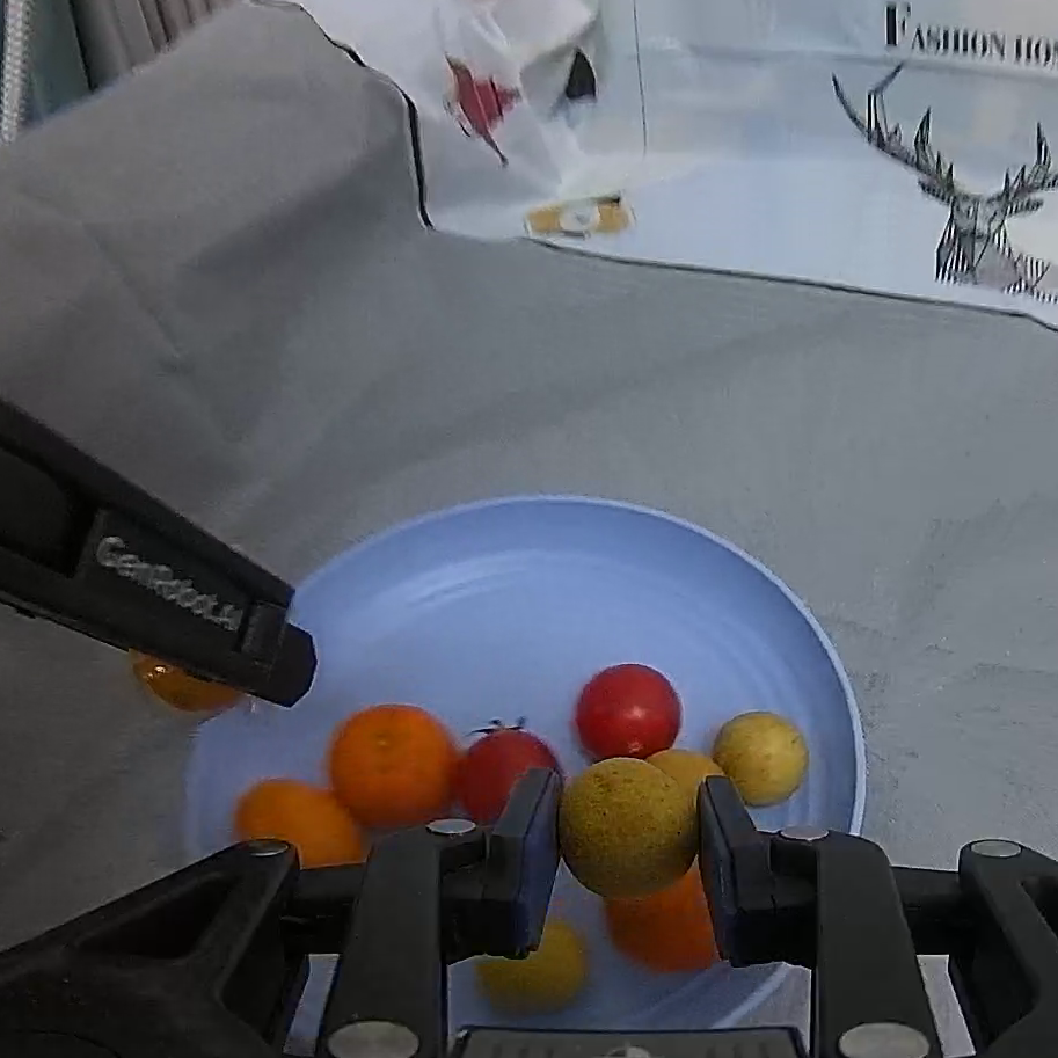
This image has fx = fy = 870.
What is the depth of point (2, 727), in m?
0.254
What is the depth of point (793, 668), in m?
0.254
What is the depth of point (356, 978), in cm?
6.6
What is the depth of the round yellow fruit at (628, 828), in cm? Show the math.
True span: about 2.2 cm
Endpoints: (628, 758), (628, 896)
Span in the image = 896 - 758 = 138 px
Distance = focal length * true span / span in the image = 870 * 2.2 / 138 = 13.9 cm
